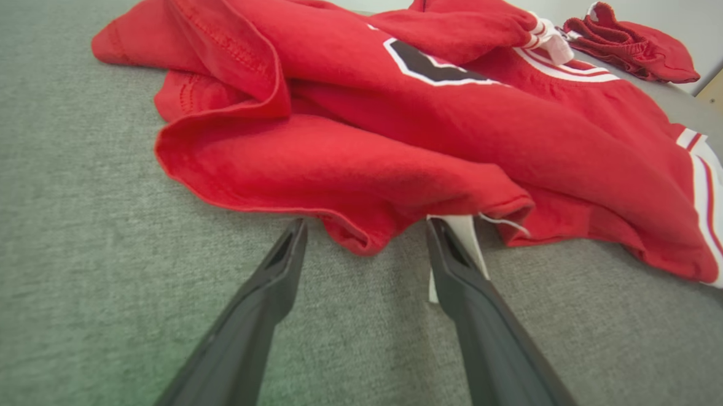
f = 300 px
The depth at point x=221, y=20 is 118 mm.
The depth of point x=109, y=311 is 79 mm.
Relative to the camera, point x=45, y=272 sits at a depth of 81 mm.
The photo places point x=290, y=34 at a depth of 117 mm.
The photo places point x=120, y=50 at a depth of 139 mm.
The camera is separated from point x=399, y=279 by 101 mm.
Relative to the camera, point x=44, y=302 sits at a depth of 76 mm.
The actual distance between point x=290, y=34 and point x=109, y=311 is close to 112 mm.
